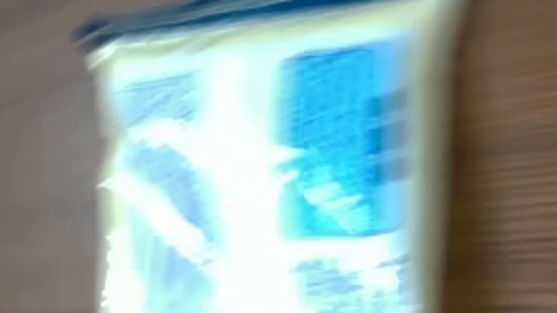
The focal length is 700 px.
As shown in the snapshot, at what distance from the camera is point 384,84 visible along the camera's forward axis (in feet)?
0.70

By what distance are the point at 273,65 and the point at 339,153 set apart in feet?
0.13

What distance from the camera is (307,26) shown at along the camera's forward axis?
233 mm

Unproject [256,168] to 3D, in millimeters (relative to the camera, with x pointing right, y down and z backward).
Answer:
(-8, 4, -223)

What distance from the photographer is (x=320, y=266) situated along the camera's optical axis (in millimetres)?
207

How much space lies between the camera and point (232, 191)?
0.23m

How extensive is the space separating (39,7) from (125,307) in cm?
17.1

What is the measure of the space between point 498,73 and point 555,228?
5.0 centimetres

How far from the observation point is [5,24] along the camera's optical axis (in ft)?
1.15

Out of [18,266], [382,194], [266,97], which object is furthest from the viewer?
[18,266]

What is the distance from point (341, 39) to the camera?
224 mm

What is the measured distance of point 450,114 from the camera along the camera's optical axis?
0.740ft

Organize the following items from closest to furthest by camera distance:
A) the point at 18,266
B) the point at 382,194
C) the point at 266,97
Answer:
the point at 382,194, the point at 266,97, the point at 18,266

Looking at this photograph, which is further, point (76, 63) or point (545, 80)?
point (76, 63)

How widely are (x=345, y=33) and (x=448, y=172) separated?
55 mm

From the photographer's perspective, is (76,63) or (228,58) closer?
(228,58)

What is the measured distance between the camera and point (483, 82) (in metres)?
0.22

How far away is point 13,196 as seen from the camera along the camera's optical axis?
12.80 inches

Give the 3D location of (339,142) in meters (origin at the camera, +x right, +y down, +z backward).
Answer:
(0.018, -0.004, -0.212)

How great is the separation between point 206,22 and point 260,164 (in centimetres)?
6.7

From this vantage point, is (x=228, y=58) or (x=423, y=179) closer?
(x=423, y=179)

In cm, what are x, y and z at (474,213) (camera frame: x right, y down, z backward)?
(5.9, 1.7, -21.7)

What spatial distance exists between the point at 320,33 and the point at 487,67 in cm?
5.3
